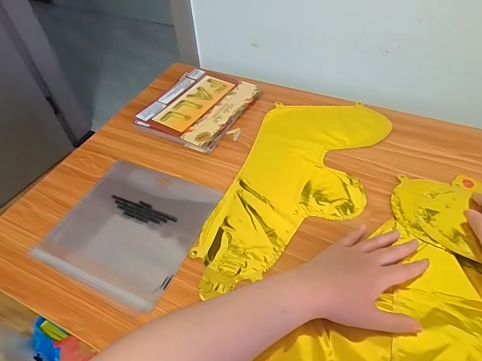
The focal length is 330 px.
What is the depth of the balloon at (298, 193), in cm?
49.8
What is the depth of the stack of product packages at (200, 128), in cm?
62.9
